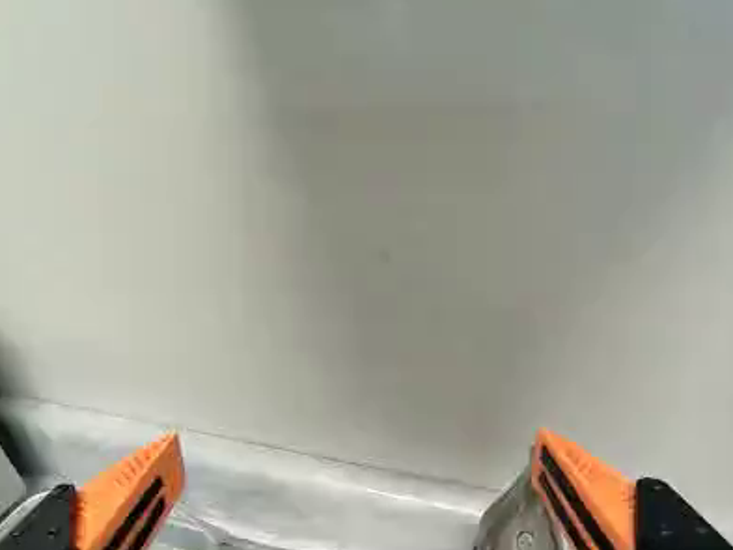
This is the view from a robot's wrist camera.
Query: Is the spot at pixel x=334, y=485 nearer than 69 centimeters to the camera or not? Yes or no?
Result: Yes
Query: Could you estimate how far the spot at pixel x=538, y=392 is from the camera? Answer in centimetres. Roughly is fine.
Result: 31 centimeters
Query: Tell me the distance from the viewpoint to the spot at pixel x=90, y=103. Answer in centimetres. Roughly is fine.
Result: 31 centimeters
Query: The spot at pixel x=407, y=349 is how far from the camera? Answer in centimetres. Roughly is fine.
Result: 33 centimeters
